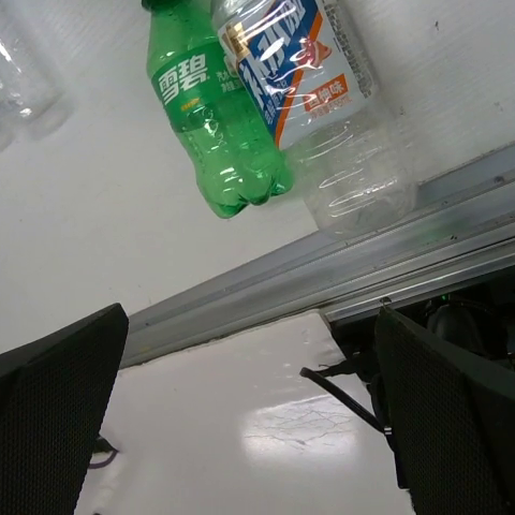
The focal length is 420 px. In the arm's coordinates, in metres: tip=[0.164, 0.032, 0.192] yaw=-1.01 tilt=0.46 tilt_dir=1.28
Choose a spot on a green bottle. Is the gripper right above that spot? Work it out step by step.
Green bottle: pixel (214, 115)
Going straight down, the gripper lands at: (321, 190)
Error right in the image: about -0.068 m
Error up in the image: about 0.037 m
Image right, in the arm's axes = (cos(yaw), sin(yaw)) = (cos(-1.01), sin(-1.01)) = (0.532, -0.847)
Image up, in the arm's axes = (-sin(yaw), cos(yaw)) = (0.847, 0.532)
Move = error right * image right + error up * image up = -0.068 * (0.532, -0.847) + 0.037 * (0.847, 0.532) = (-0.005, 0.077) m
Target = tip + move = (0.164, 0.032) + (-0.005, 0.077) = (0.159, 0.109) m
Distance to move = sqrt((-0.005)^2 + 0.077^2) = 0.077 m
Lined up (within 0.02 m)? 0.077 >= 0.02, so no
